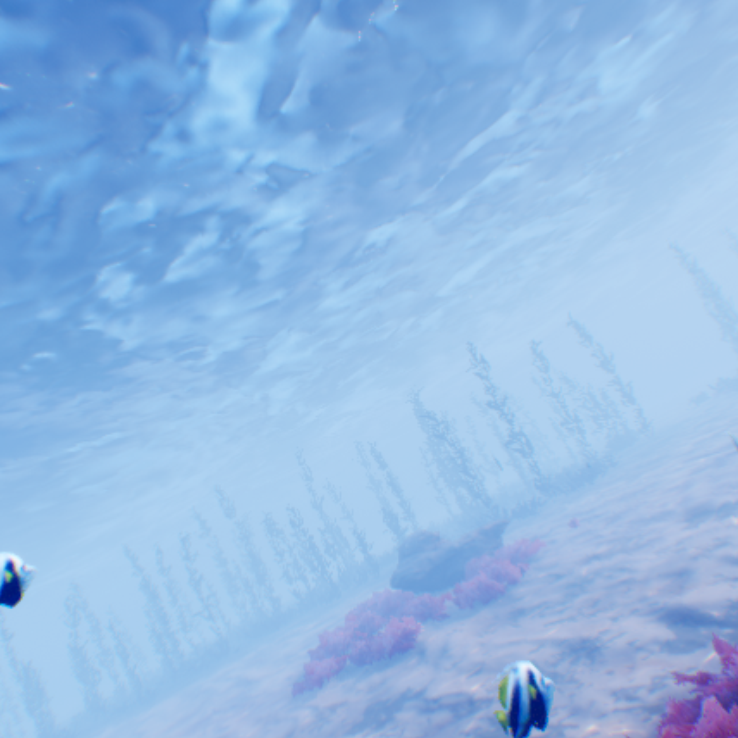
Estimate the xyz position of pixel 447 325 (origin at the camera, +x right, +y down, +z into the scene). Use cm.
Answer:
(563, -300, 4118)

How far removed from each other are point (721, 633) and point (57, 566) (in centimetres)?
6121

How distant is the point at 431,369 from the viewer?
177 feet

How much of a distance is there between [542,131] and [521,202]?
538 centimetres

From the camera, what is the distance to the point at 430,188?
70.6 feet

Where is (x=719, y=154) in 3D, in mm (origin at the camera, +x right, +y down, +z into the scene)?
(21148, -12756, 35853)

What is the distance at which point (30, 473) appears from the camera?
2715cm

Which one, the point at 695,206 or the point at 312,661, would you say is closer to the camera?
the point at 312,661

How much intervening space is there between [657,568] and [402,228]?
672 inches

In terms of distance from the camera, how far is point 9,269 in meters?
14.1

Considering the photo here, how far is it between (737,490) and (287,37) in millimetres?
13482

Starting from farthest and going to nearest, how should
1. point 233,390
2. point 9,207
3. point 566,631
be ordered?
point 233,390 > point 9,207 > point 566,631

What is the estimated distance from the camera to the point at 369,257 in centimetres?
2429

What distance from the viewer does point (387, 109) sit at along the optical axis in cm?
1620

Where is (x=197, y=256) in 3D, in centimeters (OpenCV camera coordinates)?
(-552, -352, 1779)

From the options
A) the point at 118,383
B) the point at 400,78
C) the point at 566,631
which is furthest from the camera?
the point at 118,383

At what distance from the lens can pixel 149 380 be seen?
24265 mm

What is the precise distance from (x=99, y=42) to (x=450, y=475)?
26073 millimetres

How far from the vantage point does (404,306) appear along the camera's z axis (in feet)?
106

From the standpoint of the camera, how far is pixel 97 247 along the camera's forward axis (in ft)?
49.5

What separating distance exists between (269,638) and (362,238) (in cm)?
1858

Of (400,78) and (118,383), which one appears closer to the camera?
(400,78)

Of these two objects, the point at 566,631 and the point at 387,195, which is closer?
the point at 566,631
